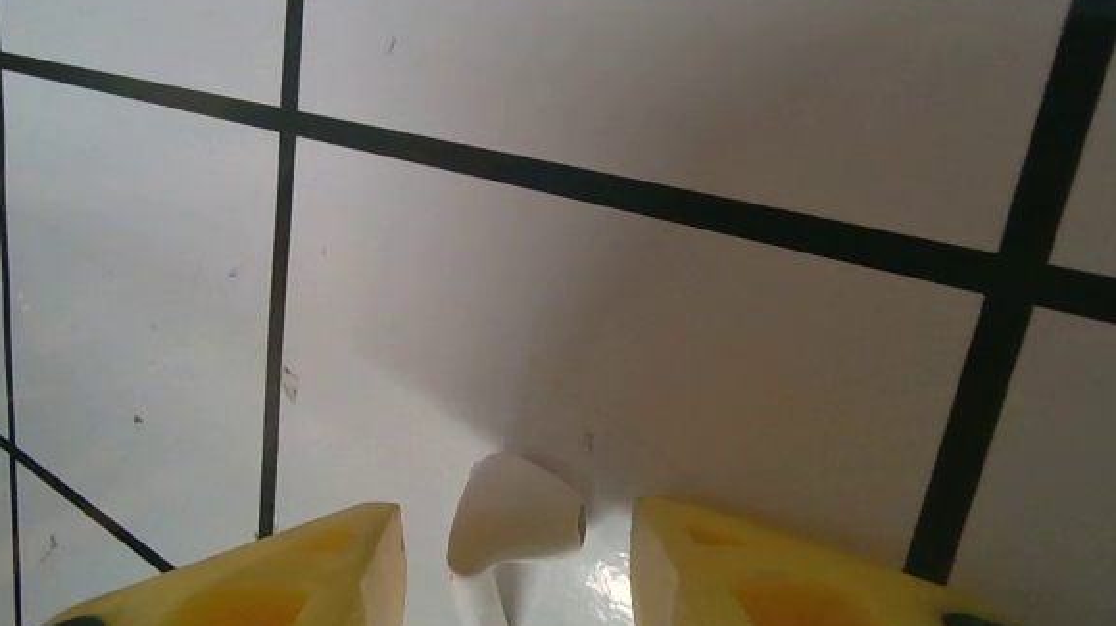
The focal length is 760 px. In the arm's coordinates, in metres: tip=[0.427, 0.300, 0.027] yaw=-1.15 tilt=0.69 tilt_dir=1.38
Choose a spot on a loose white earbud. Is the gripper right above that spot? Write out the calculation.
Loose white earbud: pixel (508, 530)
Going straight down, the gripper lands at: (538, 525)
Error right in the image ≈ -0.004 m
Error up in the image ≈ -0.001 m
Image right, in the arm's axes = (cos(yaw), sin(yaw)) = (cos(-1.15), sin(-1.15)) = (0.408, -0.913)
Image up, in the arm's axes = (-sin(yaw), cos(yaw)) = (0.913, 0.408)
Move = error right · image right + error up · image up = -0.004 · (0.408, -0.913) + (-0.001) · (0.913, 0.408) = (-0.003, 0.003) m
Target = tip + move = (0.427, 0.300) + (-0.003, 0.003) = (0.424, 0.303) m
Length of the move = √((-0.003)² + 0.003²) = 0.004 m
Lined up (within 0.02 m)? 0.004 < 0.02, so yes
